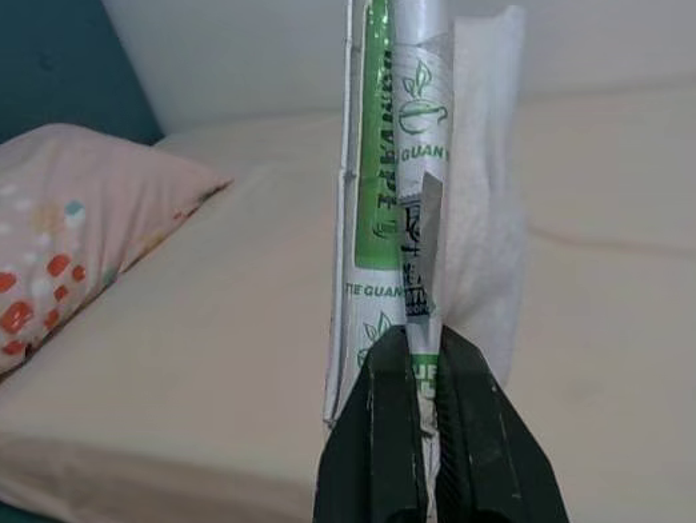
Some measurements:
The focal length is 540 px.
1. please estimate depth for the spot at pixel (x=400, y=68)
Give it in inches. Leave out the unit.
4.6
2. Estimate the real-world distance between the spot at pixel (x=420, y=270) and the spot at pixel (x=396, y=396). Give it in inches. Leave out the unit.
1.1
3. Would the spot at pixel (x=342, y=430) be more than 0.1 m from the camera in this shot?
no
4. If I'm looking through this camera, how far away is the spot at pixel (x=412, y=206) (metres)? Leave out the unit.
0.106
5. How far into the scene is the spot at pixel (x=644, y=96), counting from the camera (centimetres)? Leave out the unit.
91.6
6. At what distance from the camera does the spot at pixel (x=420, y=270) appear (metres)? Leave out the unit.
0.101
